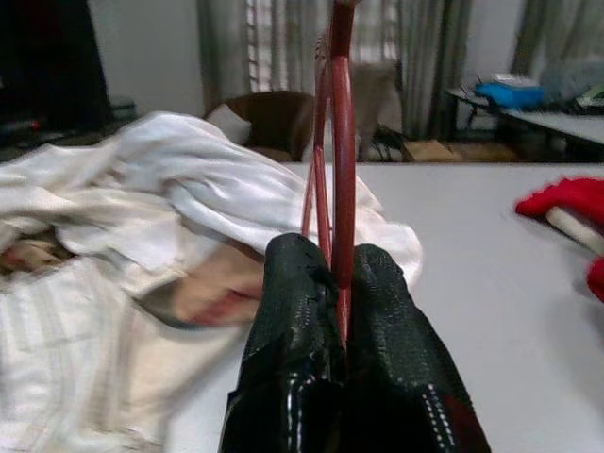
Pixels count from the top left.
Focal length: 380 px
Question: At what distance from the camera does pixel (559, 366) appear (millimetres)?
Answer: 290 mm.

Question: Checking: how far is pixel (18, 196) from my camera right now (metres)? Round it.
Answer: 0.37 m.

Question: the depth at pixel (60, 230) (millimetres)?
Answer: 368 mm.

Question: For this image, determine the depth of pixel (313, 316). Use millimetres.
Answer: 64 mm.

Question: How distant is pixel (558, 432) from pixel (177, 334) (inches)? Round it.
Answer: 10 in.

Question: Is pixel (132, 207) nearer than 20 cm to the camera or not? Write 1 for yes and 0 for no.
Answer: 0

